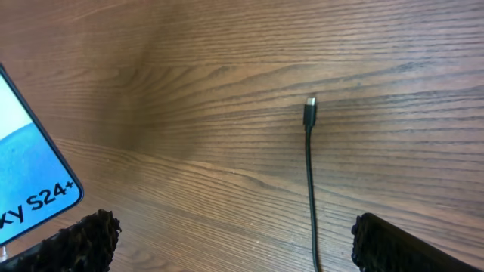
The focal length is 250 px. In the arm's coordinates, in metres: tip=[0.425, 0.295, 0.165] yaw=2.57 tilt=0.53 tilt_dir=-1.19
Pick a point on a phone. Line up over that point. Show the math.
Phone: pixel (41, 187)
Where the gripper would land: (313, 149)
Offset right in the image ~ -0.127 m
Offset up in the image ~ -0.002 m
Image right, in the arm's axes = (cos(yaw), sin(yaw)) = (cos(2.57), sin(2.57)) = (-0.841, 0.541)
Image up, in the arm's axes = (-sin(yaw), cos(yaw)) = (-0.541, -0.841)
Move = offset right * image right + offset up * image up = -0.127 * (-0.841, 0.541) + (-0.002) * (-0.541, -0.841) = (0.108, -0.067) m
New position = tip + move = (0.425, 0.295) + (0.108, -0.067) = (0.533, 0.228) m
Length of the move = sqrt(0.108**2 + (-0.067)**2) = 0.127 m
Lined up to begin with (within 0.02 m)? 0.127 >= 0.02, so no
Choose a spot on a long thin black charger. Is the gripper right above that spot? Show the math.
Long thin black charger: pixel (310, 106)
Where the gripper would land: (313, 149)
Offset right in the image ~ -0.003 m
Offset up in the image ~ 0.044 m
Image right, in the arm's axes = (cos(yaw), sin(yaw)) = (cos(2.57), sin(2.57)) = (-0.841, 0.541)
Image up, in the arm's axes = (-sin(yaw), cos(yaw)) = (-0.541, -0.841)
Move = offset right * image right + offset up * image up = -0.003 * (-0.841, 0.541) + 0.044 * (-0.541, -0.841) = (-0.021, -0.039) m
New position = tip + move = (0.425, 0.295) + (-0.021, -0.039) = (0.404, 0.256) m
Length of the move = sqrt((-0.021)**2 + (-0.039)**2) = 0.044 m
Lined up (within 0.02 m)? 0.044 >= 0.02, so no
